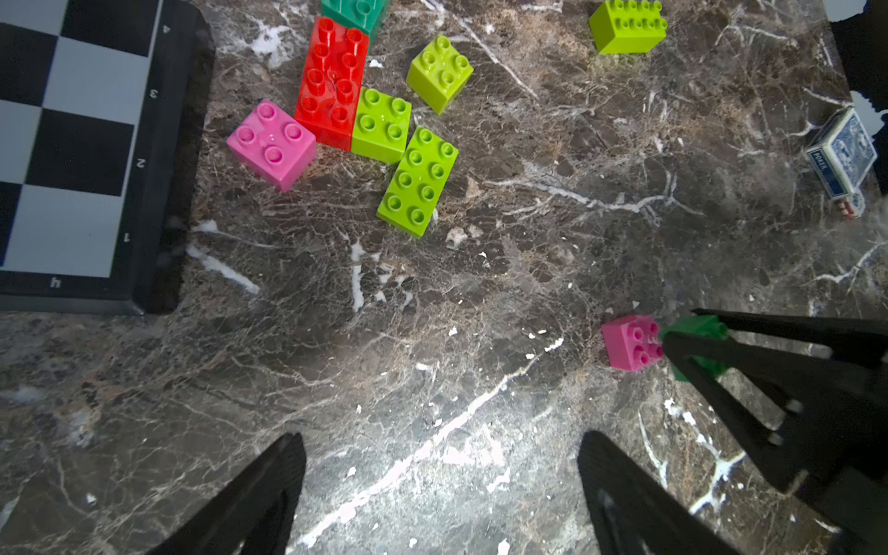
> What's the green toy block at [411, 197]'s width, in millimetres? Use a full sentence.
The real width of the green toy block at [411, 197] is roughly 31 millimetres.
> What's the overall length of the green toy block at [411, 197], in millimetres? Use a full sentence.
Measured end to end, the green toy block at [411, 197] is approximately 64 millimetres.
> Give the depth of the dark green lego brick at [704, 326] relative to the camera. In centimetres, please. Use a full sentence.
The dark green lego brick at [704, 326] sits 19.5 centimetres from the camera.
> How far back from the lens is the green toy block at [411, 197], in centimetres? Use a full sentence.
Looking through the camera, the green toy block at [411, 197] is about 19.6 centimetres away.
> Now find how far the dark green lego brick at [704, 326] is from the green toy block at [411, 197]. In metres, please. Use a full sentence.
The actual distance between the green toy block at [411, 197] and the dark green lego brick at [704, 326] is close to 0.199 metres.
